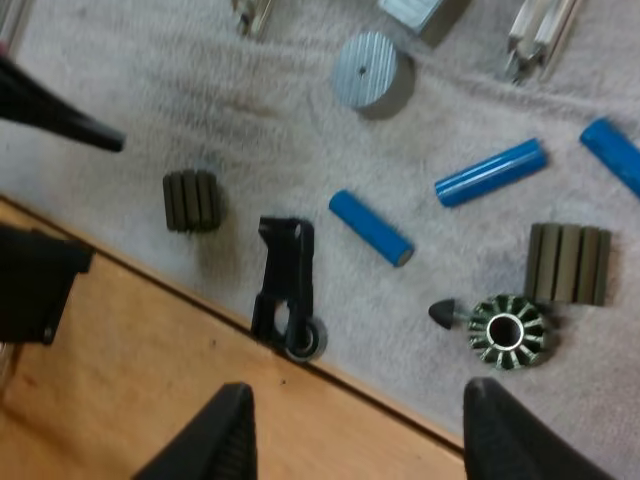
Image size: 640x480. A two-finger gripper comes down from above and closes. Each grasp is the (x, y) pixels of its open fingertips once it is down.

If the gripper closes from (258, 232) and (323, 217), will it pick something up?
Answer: No

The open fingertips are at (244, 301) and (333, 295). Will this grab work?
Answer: Yes

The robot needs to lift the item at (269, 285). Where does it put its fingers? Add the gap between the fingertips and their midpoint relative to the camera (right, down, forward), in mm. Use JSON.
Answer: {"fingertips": [[256, 288], [322, 285]], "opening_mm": 56, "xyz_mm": [-28, 27, 433]}

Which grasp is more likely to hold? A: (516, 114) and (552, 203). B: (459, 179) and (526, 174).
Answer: A

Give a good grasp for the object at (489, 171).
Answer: [[481, 148], [503, 206]]

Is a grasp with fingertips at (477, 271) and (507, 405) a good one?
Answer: Yes

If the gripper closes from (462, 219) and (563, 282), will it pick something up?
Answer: No

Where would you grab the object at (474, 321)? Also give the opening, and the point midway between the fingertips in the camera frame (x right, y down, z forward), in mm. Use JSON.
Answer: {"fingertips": [[486, 281], [584, 340]], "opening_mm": 61, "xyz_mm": [115, 34, 342]}

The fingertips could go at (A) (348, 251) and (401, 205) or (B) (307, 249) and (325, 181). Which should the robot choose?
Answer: A

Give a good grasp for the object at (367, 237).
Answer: [[355, 251], [390, 204]]

